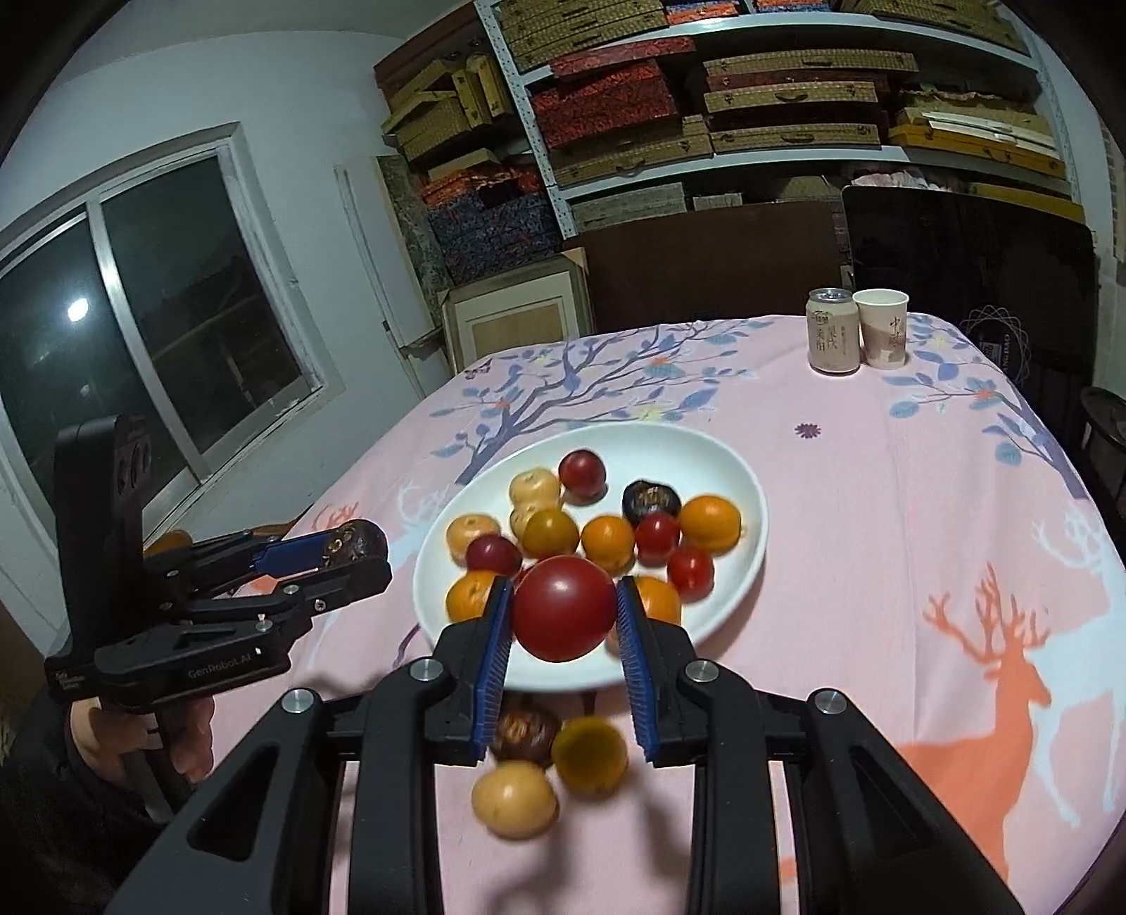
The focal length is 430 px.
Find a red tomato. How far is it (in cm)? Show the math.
Position in the image: (564, 606)
Edges: (564, 554), (564, 661)
Size in pixels = 661 - 554 = 107 px
Actual size: about 2.9 cm
Depth = focal length * actual size / size in pixels = 430 * 2.9 / 107 = 11.7 cm
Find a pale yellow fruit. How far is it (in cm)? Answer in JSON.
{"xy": [514, 799], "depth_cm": 15.6}
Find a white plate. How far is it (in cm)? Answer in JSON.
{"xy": [732, 465], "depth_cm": 30.5}
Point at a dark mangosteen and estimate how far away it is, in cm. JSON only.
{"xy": [525, 733], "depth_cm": 19.8}
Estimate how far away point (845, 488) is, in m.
0.287
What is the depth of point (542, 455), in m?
0.404
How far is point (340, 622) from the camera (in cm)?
32.1
